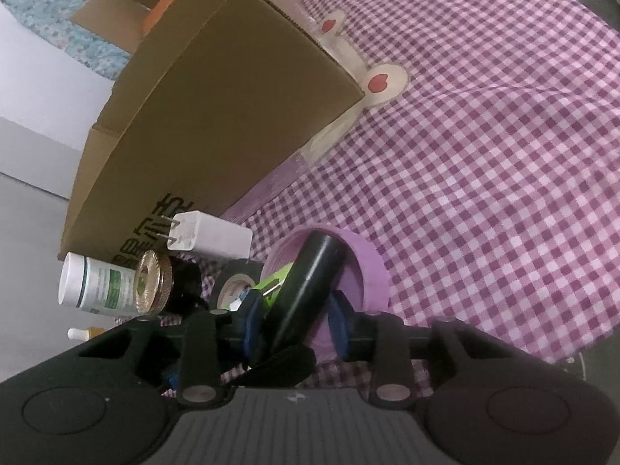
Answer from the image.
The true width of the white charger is 28 mm.
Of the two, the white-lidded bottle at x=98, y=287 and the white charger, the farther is the white-lidded bottle.
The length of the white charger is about 60 mm.
